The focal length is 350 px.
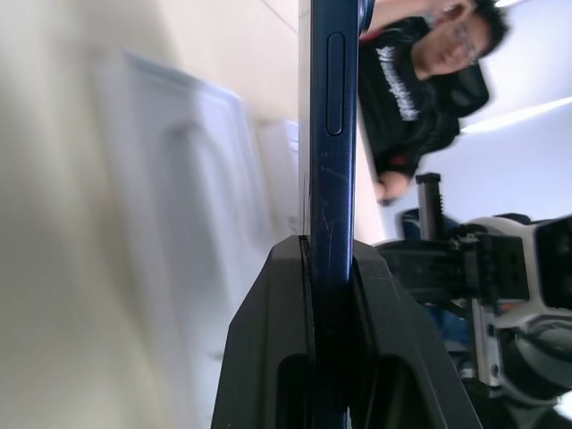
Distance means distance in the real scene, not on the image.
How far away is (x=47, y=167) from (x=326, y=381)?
0.12m

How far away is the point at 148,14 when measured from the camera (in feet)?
0.62

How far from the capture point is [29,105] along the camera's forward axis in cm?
12.5

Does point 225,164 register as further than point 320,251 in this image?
Yes

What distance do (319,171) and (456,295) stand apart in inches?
6.14

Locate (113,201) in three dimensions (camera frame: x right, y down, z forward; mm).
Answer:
(-72, -6, 146)

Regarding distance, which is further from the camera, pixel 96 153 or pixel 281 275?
pixel 96 153

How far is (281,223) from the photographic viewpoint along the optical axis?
0.27 m

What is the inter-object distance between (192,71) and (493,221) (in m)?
0.20

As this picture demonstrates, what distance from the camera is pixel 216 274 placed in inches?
7.56

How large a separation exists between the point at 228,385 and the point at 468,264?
170 mm

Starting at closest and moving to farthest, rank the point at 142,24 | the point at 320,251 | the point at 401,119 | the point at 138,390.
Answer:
1. the point at 320,251
2. the point at 138,390
3. the point at 142,24
4. the point at 401,119

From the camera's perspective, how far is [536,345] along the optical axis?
0.806 feet

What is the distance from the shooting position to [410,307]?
6.6 cm

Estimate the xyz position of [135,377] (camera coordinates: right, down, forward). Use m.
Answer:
(-0.060, 0.064, 0.139)

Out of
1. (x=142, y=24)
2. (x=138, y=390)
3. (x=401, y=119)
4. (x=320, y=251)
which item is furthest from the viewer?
(x=401, y=119)

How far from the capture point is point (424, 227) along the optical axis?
0.736ft

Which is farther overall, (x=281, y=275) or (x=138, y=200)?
(x=138, y=200)

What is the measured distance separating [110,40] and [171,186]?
7.3cm

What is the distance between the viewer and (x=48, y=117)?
0.427 feet

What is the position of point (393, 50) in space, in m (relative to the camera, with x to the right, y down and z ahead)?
(0.298, -0.462, 0.968)

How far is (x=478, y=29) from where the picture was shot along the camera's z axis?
0.98m

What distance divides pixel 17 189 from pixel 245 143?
0.14m
